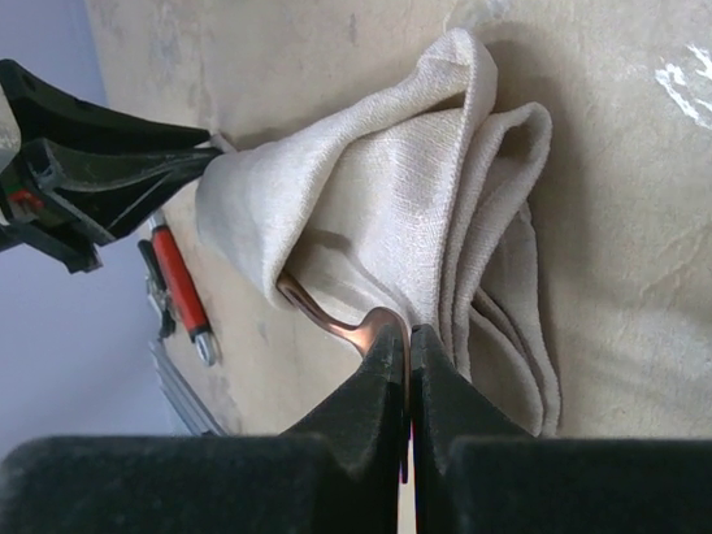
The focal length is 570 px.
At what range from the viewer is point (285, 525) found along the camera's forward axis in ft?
0.104

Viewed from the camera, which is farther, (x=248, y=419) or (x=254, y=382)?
(x=248, y=419)

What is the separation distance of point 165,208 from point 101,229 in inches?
8.30

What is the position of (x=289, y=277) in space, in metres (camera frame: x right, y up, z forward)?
(-0.025, -0.004, 0.223)

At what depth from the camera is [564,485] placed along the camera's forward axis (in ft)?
0.102

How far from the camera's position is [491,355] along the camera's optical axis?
170mm

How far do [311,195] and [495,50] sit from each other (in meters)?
0.075

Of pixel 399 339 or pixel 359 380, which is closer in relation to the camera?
pixel 359 380

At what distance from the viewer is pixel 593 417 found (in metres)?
0.164

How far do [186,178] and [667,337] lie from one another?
281 millimetres

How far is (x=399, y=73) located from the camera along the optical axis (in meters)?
0.199

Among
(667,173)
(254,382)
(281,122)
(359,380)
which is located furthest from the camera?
(254,382)

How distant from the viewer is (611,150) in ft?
0.449

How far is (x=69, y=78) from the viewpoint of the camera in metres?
0.628

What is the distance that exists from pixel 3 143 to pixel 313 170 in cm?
10.9

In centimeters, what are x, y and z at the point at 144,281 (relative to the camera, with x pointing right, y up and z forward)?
(-26.2, -1.8, 73.4)

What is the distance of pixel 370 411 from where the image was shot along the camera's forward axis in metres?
0.088

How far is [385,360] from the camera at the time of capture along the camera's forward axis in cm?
11.3

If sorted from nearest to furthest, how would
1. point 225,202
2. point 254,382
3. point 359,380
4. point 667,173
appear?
point 359,380 → point 667,173 → point 225,202 → point 254,382

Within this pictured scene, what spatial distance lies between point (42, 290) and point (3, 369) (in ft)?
0.337

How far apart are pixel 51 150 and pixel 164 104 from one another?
20.6 centimetres

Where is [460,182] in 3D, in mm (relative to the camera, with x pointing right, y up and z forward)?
(27, 22, 146)

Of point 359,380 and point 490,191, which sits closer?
point 359,380
